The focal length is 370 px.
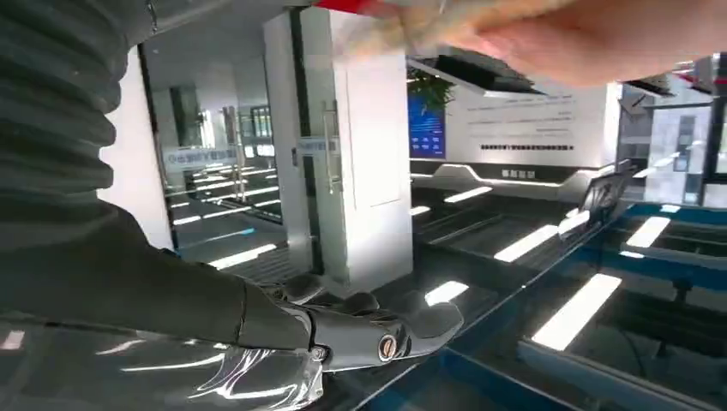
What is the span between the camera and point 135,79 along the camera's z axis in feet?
6.934

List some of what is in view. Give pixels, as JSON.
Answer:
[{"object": "blurred card", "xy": [434, 26]}]

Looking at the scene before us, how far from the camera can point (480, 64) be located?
3.732 feet
